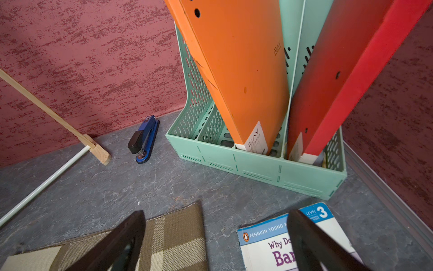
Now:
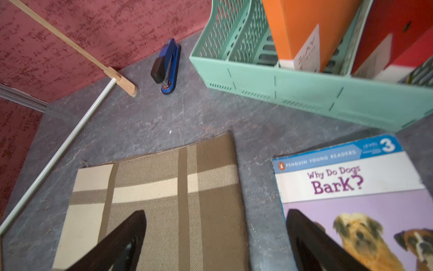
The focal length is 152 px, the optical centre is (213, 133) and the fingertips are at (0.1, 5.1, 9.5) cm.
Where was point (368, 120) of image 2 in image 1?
[307, 190]
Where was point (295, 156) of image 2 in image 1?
[256, 226]
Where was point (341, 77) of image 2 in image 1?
[278, 158]
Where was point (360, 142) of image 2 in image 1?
[304, 210]
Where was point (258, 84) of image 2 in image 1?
[222, 159]
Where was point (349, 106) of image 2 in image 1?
[290, 179]
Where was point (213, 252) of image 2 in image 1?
out of view
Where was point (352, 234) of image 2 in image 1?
out of view
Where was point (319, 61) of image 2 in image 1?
[265, 143]
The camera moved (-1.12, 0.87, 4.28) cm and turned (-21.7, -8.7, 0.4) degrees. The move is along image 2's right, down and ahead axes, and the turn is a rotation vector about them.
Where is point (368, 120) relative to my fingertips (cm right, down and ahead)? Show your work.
Match in image 1: (307, 190)
Lens distortion: small
With the camera's turn undone = (307, 190) rotated by (21.7, 8.7, -0.4) degrees = (335, 132)
Parallax in x = 335 - 368 = -33 px
Pixels from centre = 335 - 213 = 122 px
Depth = (focal length * move right - pixels from centre * move ahead) / parallax = (152 * (-1.12) - 122 * 4.28) / (-33) = (-170.24 - 522.16) / (-33) = -692.4 / (-33) = 21.0 cm
Right of the camera = (x - centre x) * depth / focal length = (368 - 213) * 21.0 / 152 = 21.4 cm
Down from the camera = (y - centre y) * depth / focal length = (120 - 133) * 21.0 / 152 = -1.8 cm
From the fingertips = (right, down, depth) - fingertips = (21.4, -1.8, 21.0) - (0.1, 5.1, 9.5) = (21.3, -6.9, 11.5) cm
Between the fingers? no
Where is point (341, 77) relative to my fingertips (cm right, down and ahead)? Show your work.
Match in image 1: (278, 158)
Lens distortion: small
With the camera's turn undone = (278, 158) rotated by (21.7, 8.7, -0.4) degrees = (309, 99)
Parallax in x = 309 - 341 = -32 px
Pixels from centre = 309 - 213 = 96 px
Depth = (focal length * move right - pixels from centre * move ahead) / parallax = (152 * (-1.12) - 96 * 4.28) / (-32) = (-170.24 - 410.88) / (-32) = -581.12 / (-32) = 18.2 cm
Right of the camera ≈ 15.4 cm
Down from the camera ≈ -6.3 cm
From the fingertips = (right, down, depth) - fingertips = (15.4, -6.3, 18.2) - (0.1, 5.1, 9.5) = (15.3, -11.4, 8.7) cm
Between the fingers? no
